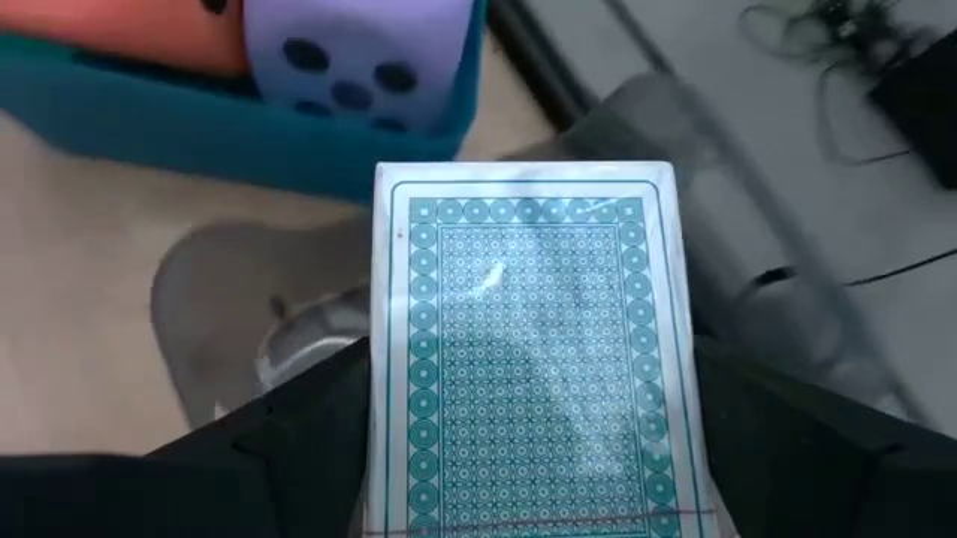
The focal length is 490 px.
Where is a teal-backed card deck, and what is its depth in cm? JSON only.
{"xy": [536, 425], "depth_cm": 9.2}
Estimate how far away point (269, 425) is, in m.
0.065
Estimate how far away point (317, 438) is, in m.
0.071
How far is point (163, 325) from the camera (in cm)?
18.7
